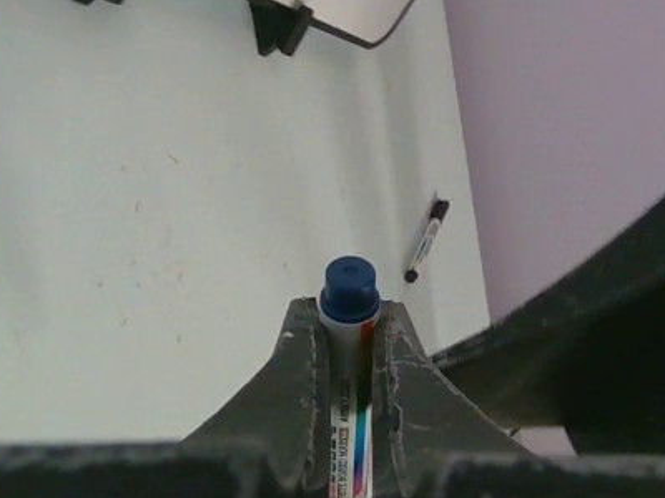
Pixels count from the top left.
Compute the depth of the spot at x=632, y=131 in camera coordinates. (Unit: mm)
Answer: approx. 803 millimeters
Distance of the spot at x=15, y=395 from the lens? (Unit: mm)
Answer: approx. 250 millimeters
Does the spot at x=597, y=216 sit beyond the 600 millimeters mark from the camera?
Answer: yes
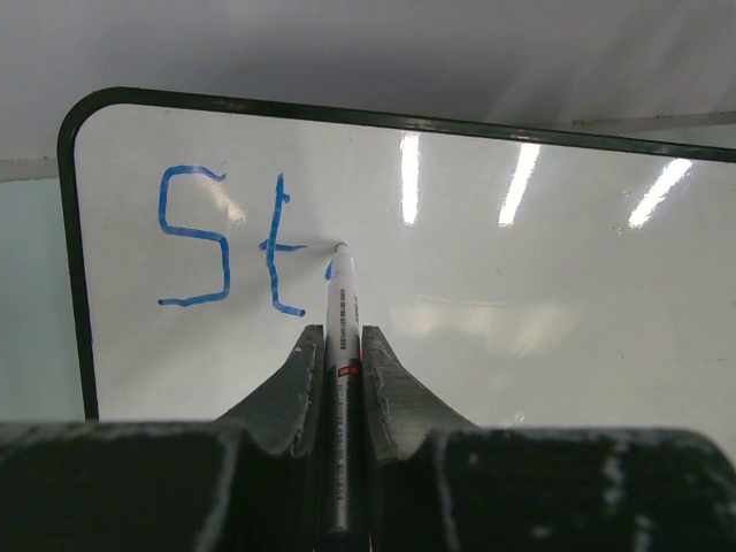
Compute the depth of the spot at x=706, y=110 in camera coordinates. (Unit: mm)
Answer: approx. 650 millimeters
Distance of the spot at x=569, y=221 from the lens? (Unit: mm)
Answer: approx. 210 millimeters
Does the spot at x=507, y=94 sit beyond the 310 millimeters mark from the camera?
Answer: yes
